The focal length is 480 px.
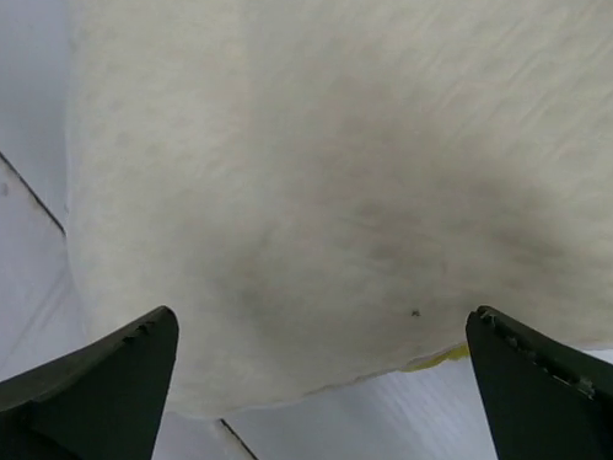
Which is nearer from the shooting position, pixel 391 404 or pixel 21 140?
pixel 391 404

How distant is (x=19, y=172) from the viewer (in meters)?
0.37

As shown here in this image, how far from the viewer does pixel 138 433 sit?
117 mm

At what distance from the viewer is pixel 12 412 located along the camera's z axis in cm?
7.3

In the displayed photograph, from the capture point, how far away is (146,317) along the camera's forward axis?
0.13m

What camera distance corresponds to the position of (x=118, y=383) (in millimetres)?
107

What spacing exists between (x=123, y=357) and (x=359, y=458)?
208 mm

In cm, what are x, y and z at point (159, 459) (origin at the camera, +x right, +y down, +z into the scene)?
(-9.7, 15.2, 31.9)

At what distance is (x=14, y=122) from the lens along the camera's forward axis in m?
0.37

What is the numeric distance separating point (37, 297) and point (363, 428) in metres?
0.25

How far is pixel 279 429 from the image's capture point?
294 mm

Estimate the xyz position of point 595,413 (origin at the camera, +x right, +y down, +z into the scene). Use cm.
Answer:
(4.8, 3.1, 7.7)

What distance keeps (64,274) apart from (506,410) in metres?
0.32

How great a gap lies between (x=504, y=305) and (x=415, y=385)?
8.1cm

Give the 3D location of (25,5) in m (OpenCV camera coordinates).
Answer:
(-0.209, -0.167, 0.369)

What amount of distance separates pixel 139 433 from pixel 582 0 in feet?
0.73

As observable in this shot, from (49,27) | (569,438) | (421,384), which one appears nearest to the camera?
(569,438)

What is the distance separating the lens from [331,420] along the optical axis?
0.28 m

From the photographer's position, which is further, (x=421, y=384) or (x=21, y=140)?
(x=21, y=140)

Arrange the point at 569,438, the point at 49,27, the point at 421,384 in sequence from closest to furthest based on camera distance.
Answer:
the point at 569,438
the point at 421,384
the point at 49,27

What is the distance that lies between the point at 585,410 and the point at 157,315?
0.346 ft

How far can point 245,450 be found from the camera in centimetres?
30.1

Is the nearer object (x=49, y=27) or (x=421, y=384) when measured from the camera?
(x=421, y=384)
